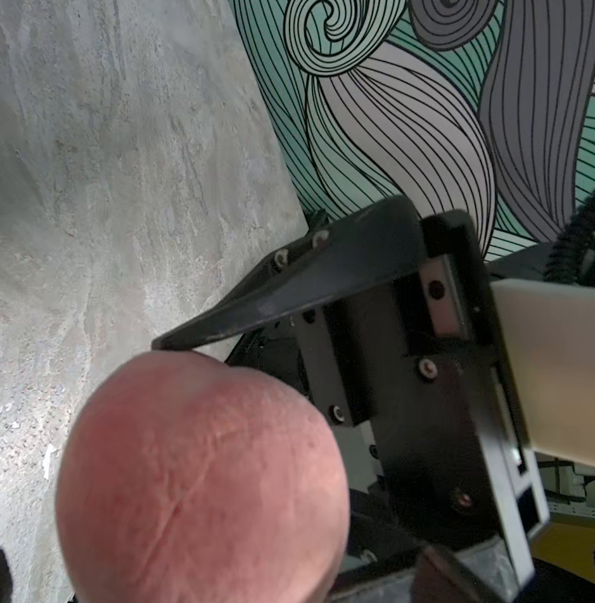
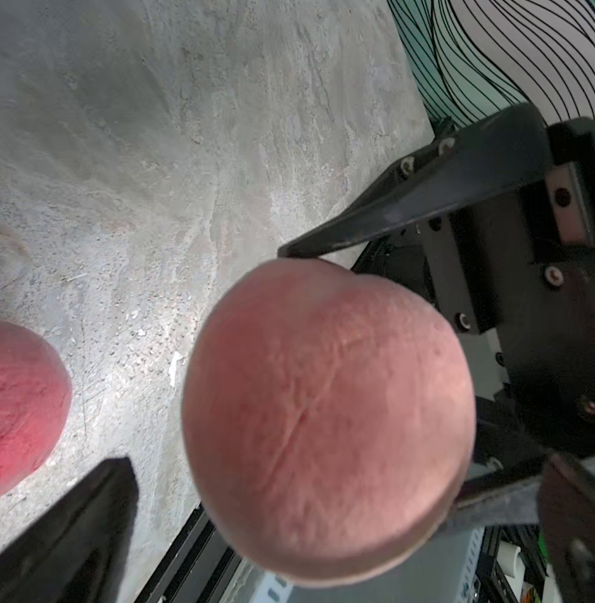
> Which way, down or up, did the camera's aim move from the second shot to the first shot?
up
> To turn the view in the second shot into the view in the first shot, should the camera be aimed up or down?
up
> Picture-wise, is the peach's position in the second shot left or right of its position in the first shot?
right
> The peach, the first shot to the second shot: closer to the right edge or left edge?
right edge
